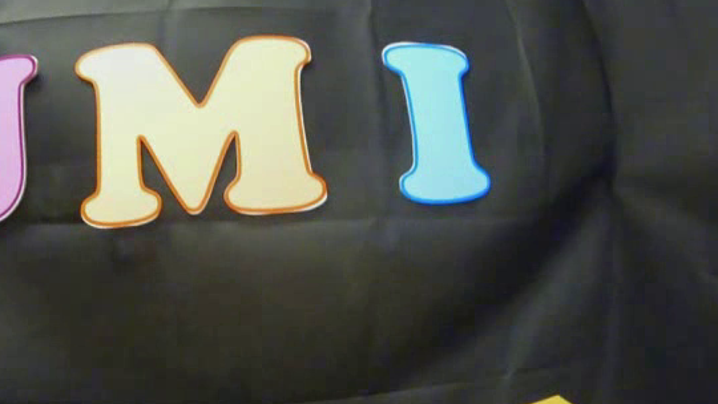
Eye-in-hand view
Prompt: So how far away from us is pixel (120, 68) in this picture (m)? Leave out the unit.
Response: 0.563

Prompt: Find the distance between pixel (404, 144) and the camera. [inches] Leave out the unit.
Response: 27.5

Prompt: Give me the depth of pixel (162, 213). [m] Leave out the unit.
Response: 0.579

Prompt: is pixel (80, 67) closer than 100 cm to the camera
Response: yes

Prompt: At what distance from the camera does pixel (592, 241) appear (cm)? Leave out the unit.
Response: 85.6

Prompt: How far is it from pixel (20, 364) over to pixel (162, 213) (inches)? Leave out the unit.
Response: 14.9

